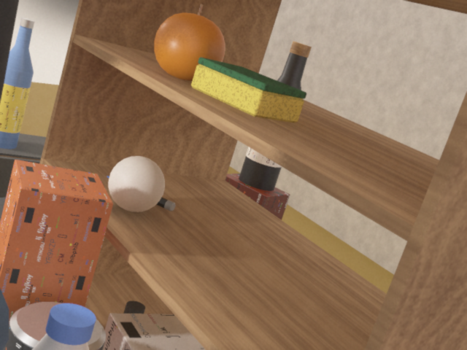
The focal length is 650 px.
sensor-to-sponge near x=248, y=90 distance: 21 inches
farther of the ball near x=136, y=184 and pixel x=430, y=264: The ball near x=136, y=184
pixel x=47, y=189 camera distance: 21 inches
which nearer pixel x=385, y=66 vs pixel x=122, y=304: Pixel x=122, y=304
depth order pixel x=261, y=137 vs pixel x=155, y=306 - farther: Pixel x=155, y=306
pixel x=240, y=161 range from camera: 190 inches
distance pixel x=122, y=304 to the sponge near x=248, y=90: 14 inches
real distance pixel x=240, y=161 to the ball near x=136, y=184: 165 inches
